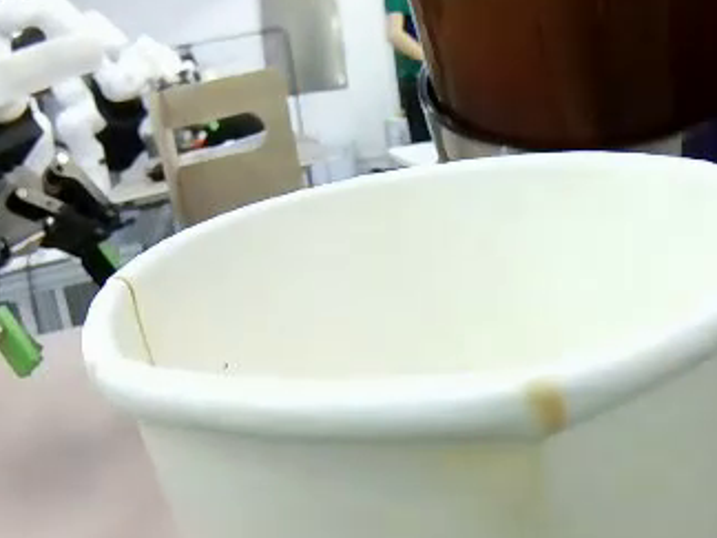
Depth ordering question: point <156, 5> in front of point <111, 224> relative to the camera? No.
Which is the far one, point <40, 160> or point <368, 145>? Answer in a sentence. Depth comparison of point <40, 160> and point <368, 145>: the farther is point <368, 145>.
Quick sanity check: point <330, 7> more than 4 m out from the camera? Yes.
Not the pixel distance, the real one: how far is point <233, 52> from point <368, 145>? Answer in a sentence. The actual distance between point <233, 52> and point <368, 145> is close to 1.28 m.
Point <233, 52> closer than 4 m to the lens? No.
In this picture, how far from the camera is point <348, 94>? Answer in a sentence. The camera is separated from point <348, 94> by 6.20 m.
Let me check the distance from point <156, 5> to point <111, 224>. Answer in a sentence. The actual distance between point <156, 5> and point <111, 224> is close to 5.93 m.
